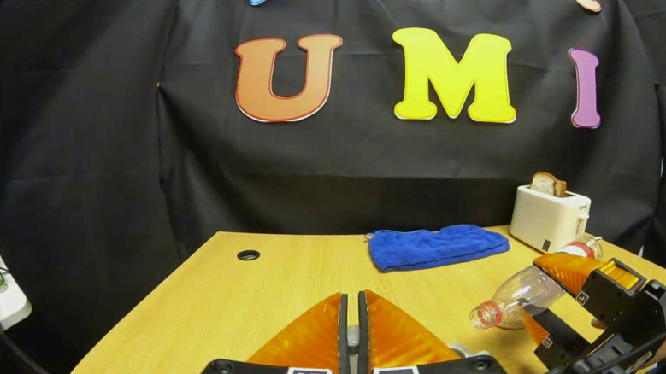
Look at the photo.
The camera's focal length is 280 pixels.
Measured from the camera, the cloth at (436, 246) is 23in away.
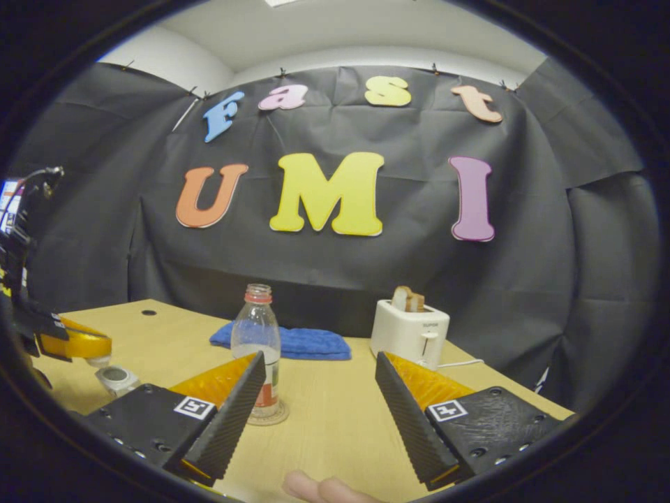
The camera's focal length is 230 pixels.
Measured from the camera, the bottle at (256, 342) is 9in away.
